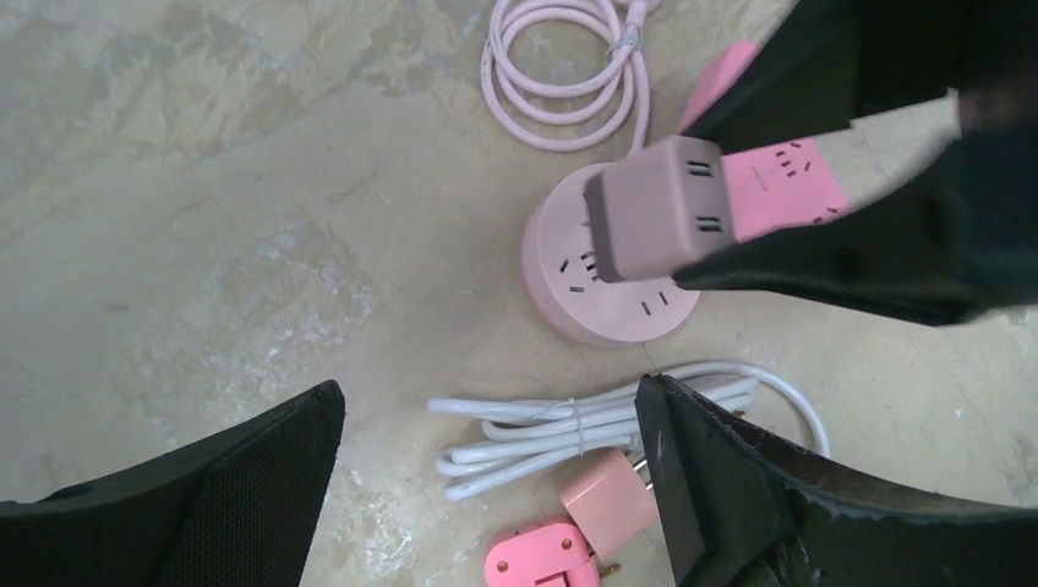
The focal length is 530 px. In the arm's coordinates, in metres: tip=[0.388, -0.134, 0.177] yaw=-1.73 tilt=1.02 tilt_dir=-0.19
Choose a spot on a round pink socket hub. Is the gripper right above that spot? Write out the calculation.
Round pink socket hub: at (611, 314)
Going straight down, the gripper lands at: (496, 388)
Error right in the image ≈ 0.059 m
Error up in the image ≈ 0.038 m
Image right, in the arm's axes = (cos(yaw), sin(yaw)) = (cos(-1.73), sin(-1.73)) = (-0.159, -0.987)
Image up, in the arm's axes = (-sin(yaw), cos(yaw)) = (0.987, -0.159)
Move = error right × image right + error up × image up = 0.059 × (-0.159, -0.987) + 0.038 × (0.987, -0.159) = (0.028, -0.064) m
Target = tip + move = (0.388, -0.134) + (0.028, -0.064) = (0.416, -0.198) m
Distance to move = √(0.028² + (-0.064)²) = 0.070 m
Lined up (within 0.02 m)? 0.070 ≥ 0.02, so no
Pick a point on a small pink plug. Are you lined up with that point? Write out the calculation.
Small pink plug: at (607, 498)
Going straight down, the gripper lands at: (496, 388)
Error right in the image ≈ 0.060 m
Error up in the image ≈ -0.057 m
Image right, in the arm's axes = (cos(yaw), sin(yaw)) = (cos(-1.73), sin(-1.73)) = (-0.159, -0.987)
Image up, in the arm's axes = (-sin(yaw), cos(yaw)) = (0.987, -0.159)
Move = error right × image right + error up × image up = 0.060 × (-0.159, -0.987) + (-0.057) × (0.987, -0.159) = (-0.066, -0.050) m
Target = tip + move = (0.388, -0.134) + (-0.066, -0.050) = (0.322, -0.184) m
Distance to move = √((-0.066)² + (-0.050)²) = 0.083 m
Lined up (within 0.02 m)? 0.083 ≥ 0.02, so no
